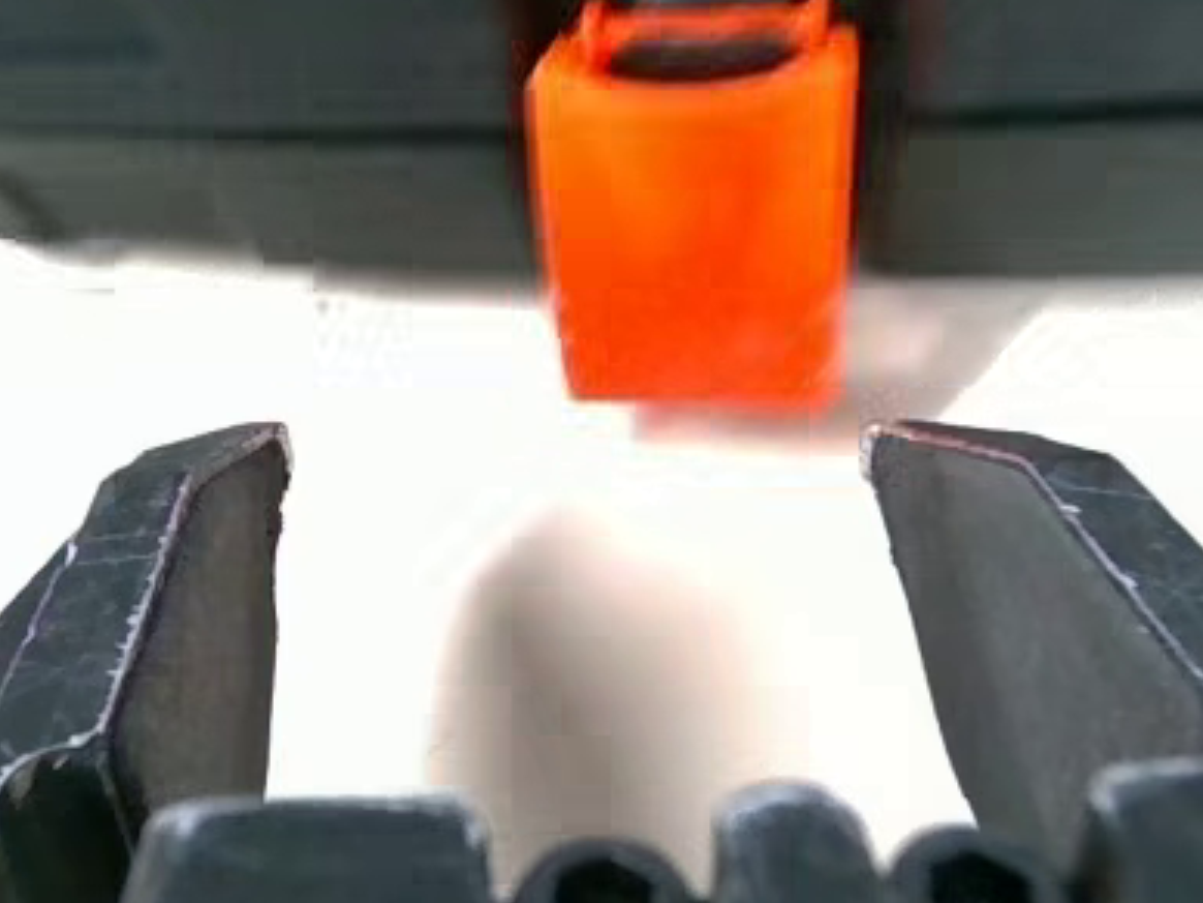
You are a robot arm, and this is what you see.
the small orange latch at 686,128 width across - 2.6 centimeters
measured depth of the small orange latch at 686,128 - 9.7 centimeters
